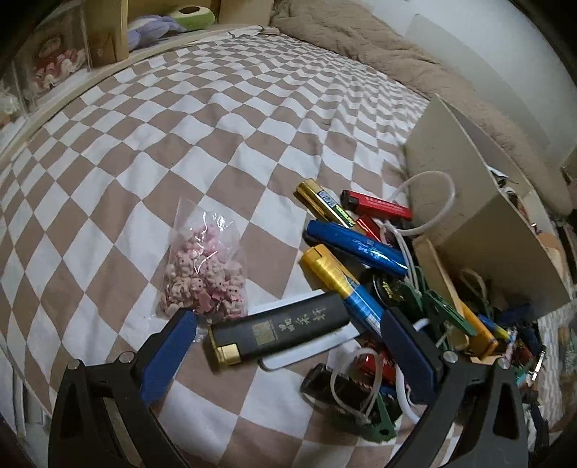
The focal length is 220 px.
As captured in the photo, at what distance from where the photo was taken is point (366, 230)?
0.179 m

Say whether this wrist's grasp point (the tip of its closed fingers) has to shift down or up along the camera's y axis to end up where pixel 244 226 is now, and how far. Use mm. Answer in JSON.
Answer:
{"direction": "up", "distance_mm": 49}

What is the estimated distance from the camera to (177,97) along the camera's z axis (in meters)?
0.211

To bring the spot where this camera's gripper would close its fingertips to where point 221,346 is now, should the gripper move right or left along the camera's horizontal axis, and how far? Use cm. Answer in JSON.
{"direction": "left", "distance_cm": 3.1}

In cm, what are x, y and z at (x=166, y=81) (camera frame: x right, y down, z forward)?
(-18.3, -25.3, 22.9)

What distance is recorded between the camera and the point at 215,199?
0.156 metres

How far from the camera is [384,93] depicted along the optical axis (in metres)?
0.446

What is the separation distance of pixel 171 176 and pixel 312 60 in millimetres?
554

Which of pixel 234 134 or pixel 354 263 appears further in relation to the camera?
pixel 234 134

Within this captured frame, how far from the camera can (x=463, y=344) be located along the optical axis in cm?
11.1

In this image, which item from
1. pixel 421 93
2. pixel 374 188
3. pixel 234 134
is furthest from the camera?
pixel 421 93

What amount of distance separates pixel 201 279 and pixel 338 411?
11.4 cm

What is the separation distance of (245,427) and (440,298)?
5.98 inches

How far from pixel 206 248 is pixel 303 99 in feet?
0.975

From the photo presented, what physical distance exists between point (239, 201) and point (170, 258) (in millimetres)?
67

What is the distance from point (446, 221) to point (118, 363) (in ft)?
0.756

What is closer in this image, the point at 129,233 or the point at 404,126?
the point at 129,233

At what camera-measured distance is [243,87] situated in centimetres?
26.3

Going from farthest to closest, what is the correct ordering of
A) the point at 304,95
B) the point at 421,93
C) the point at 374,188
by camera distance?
the point at 421,93, the point at 304,95, the point at 374,188

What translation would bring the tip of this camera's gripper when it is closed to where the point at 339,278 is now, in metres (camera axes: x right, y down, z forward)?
(0.035, -0.014, 0.009)

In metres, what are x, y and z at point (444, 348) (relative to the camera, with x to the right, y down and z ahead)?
(0.114, 0.073, 0.116)

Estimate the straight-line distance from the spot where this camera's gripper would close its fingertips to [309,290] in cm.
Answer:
2.0

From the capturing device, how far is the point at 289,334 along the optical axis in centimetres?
11.0

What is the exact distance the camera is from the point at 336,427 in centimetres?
10.0

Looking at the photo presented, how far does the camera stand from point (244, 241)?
14.7cm

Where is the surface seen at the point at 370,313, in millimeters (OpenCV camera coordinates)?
(54, 43, 131)

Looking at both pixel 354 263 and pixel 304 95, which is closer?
pixel 354 263
